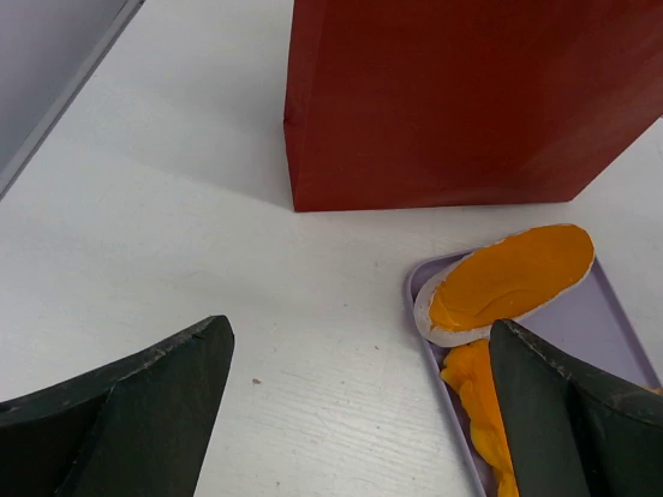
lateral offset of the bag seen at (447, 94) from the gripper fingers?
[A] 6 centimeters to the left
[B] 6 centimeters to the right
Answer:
[B] 6 centimeters to the right
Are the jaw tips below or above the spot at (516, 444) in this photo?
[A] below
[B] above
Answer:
[B] above
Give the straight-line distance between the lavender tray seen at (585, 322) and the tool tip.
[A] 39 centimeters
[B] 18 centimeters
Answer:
[A] 39 centimeters
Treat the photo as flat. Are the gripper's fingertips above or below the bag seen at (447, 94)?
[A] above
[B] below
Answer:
[B] below
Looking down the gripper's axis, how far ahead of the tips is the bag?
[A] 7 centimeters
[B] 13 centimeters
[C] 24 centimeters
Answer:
[C] 24 centimeters
